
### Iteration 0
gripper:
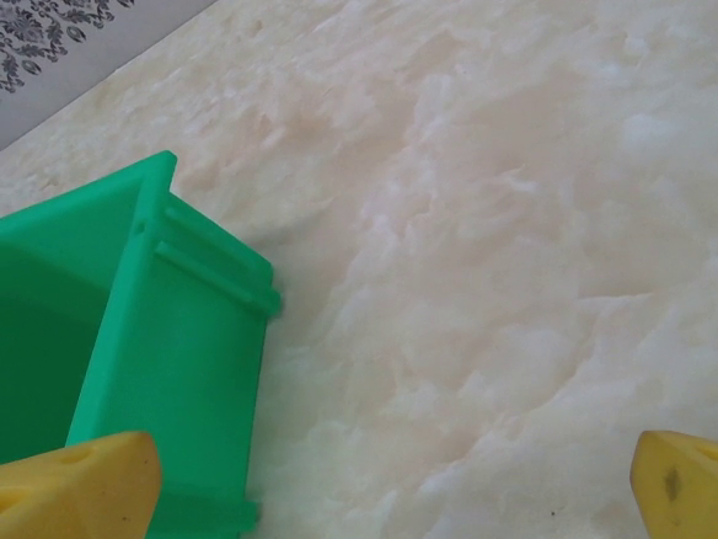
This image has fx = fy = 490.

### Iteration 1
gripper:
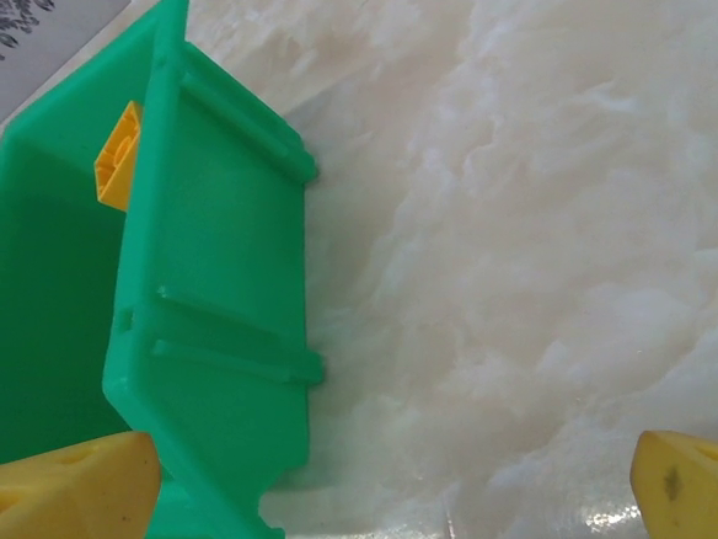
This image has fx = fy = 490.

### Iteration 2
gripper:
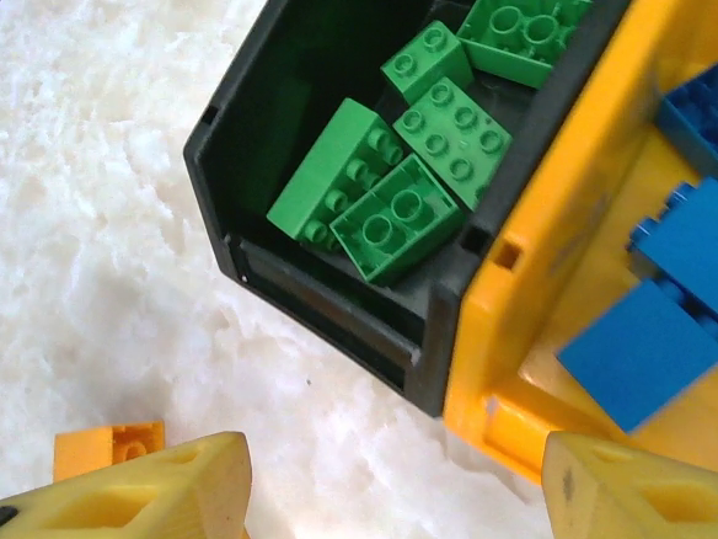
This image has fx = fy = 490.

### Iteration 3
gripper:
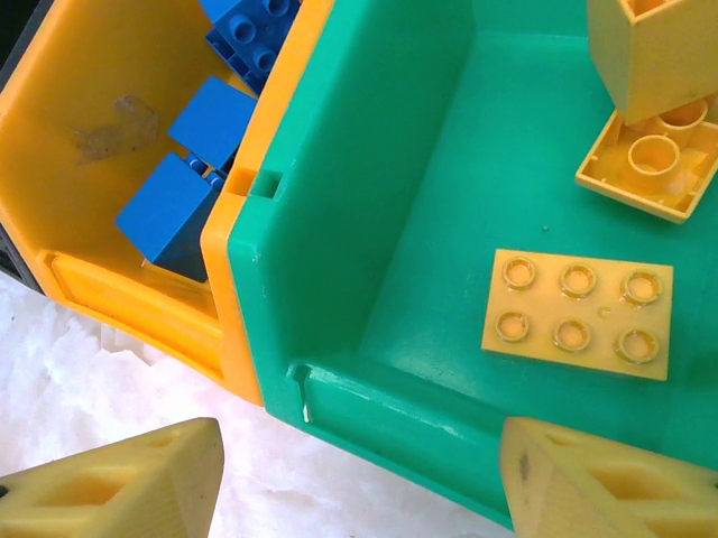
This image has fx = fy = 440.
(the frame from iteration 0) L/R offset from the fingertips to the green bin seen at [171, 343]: 7.7 centimetres to the left
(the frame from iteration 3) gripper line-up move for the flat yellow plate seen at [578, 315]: 6.2 centimetres to the right; 0.7 centimetres up
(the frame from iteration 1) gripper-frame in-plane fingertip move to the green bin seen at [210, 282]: 5.6 centimetres to the left; 0.6 centimetres up
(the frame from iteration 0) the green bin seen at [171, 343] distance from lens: 16.6 centimetres
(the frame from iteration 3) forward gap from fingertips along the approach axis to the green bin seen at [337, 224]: 4.7 centimetres
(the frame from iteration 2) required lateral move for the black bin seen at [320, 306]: Left
